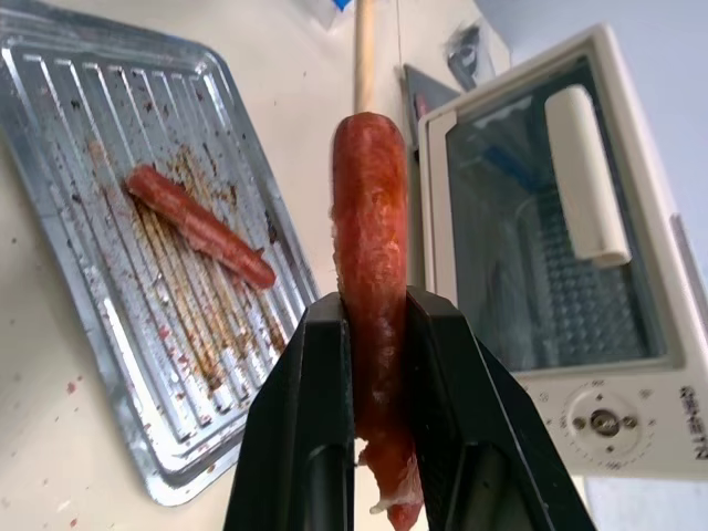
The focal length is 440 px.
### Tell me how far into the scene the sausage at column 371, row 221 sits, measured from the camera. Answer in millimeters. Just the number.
86

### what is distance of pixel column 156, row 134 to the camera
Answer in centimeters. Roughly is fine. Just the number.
23

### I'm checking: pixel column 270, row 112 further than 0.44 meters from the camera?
Nope

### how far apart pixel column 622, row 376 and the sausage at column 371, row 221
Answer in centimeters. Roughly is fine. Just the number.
24

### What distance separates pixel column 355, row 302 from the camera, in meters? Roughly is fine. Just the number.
0.08

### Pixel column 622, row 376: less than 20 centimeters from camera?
Nope

